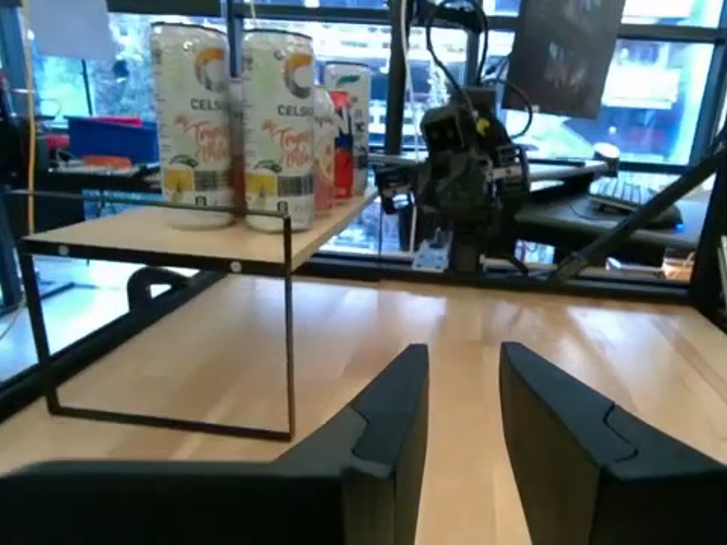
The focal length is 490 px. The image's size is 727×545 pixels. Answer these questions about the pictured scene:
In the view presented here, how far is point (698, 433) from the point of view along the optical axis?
392 mm

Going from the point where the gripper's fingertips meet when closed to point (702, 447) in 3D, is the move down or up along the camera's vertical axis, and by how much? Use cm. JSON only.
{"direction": "down", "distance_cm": 12.5}

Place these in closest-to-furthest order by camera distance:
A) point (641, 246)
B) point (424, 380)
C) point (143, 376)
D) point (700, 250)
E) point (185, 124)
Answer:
point (424, 380), point (185, 124), point (143, 376), point (700, 250), point (641, 246)

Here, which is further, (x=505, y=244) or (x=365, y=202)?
(x=505, y=244)

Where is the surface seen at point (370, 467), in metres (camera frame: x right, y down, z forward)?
(0.001, 0.023, 0.057)

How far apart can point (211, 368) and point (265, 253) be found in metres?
0.191

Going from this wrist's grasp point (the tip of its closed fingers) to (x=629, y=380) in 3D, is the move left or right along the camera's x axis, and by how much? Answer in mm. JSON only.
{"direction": "right", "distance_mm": 254}

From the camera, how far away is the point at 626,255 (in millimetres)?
879

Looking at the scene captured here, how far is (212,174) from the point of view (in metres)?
0.409

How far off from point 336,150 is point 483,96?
0.206 metres

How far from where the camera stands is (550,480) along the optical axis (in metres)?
0.070

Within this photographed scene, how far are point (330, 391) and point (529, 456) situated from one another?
0.391m

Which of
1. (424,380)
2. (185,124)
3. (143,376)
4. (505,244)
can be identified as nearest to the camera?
(424,380)

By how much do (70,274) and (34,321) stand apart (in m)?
3.352

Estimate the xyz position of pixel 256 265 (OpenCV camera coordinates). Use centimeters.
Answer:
(-7.2, -0.5, 34.5)

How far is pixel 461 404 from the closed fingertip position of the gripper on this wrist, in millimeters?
350

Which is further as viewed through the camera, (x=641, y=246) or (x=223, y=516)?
(x=641, y=246)

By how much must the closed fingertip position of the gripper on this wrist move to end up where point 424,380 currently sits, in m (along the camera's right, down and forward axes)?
(-0.011, -0.001, -0.022)

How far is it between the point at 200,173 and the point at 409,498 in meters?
0.375

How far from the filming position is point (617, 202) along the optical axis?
3.361 feet

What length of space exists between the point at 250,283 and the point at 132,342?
0.698ft

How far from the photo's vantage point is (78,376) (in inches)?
18.79

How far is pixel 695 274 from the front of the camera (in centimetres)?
68.3

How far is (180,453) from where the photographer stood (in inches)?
14.72

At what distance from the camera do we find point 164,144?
40.2 centimetres

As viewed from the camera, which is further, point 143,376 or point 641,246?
point 641,246

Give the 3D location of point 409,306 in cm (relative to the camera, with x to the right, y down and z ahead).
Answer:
(6.4, 4.6, 66.2)
